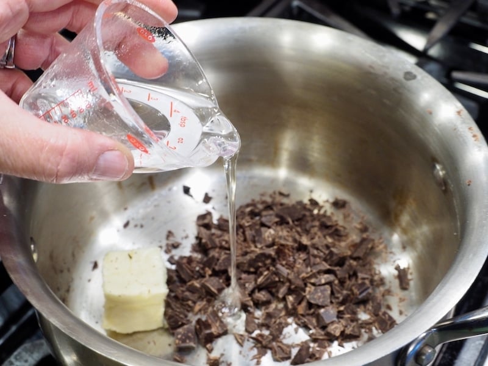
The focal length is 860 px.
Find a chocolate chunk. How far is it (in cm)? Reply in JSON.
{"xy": [210, 327], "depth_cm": 40.3}
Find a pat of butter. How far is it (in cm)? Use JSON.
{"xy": [133, 290], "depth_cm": 40.6}
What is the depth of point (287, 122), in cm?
47.8
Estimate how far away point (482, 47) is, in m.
0.483
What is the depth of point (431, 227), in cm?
41.9
